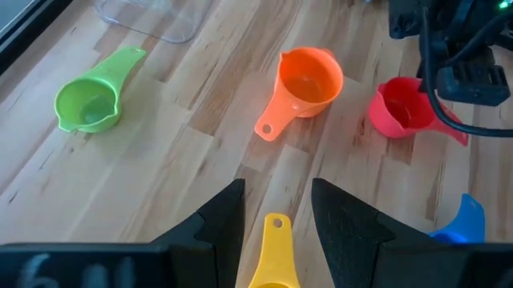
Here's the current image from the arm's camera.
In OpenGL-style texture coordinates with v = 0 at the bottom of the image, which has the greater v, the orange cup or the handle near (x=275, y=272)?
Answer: The orange cup
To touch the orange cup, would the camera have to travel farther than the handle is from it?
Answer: Yes
